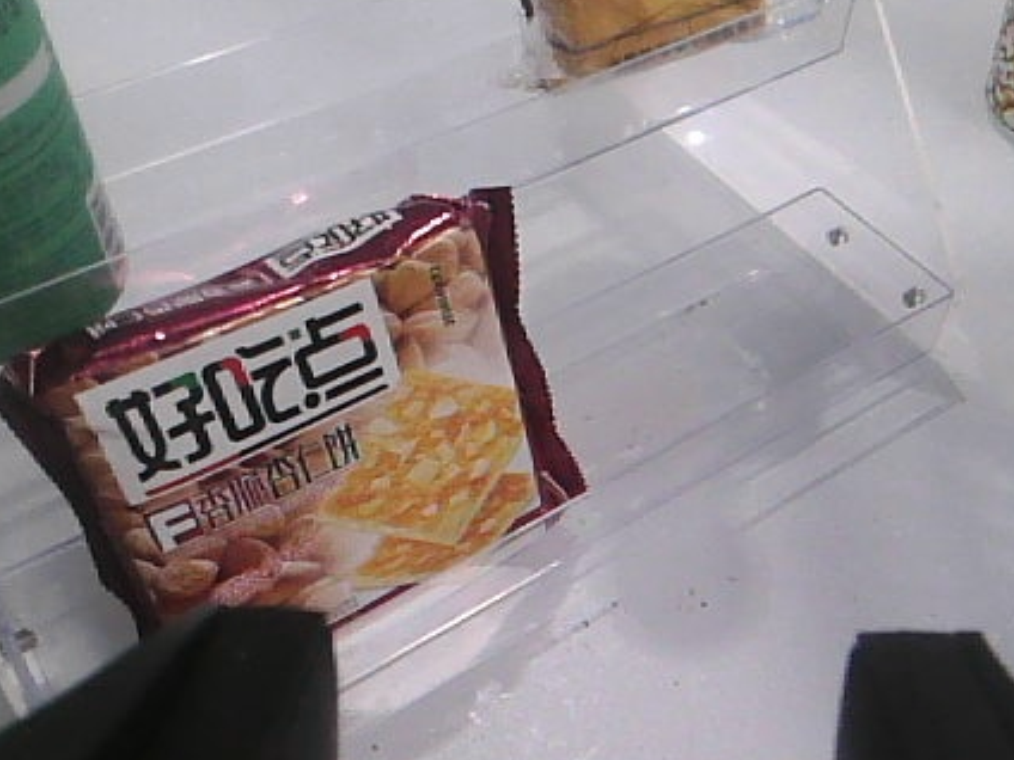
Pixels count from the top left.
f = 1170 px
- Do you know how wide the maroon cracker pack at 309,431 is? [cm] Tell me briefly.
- Around 13.5 cm across.
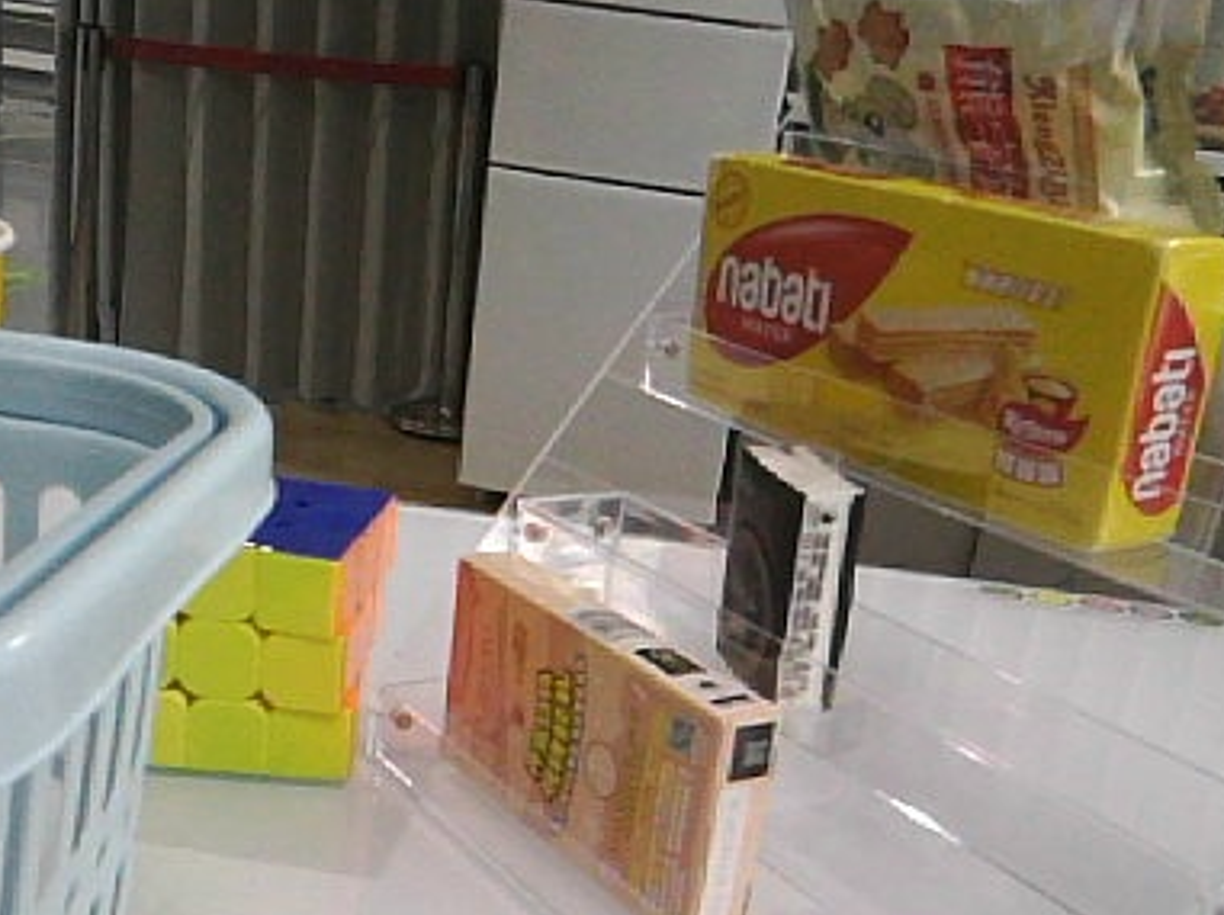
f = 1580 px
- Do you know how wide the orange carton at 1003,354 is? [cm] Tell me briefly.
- Around 9.0 cm across.
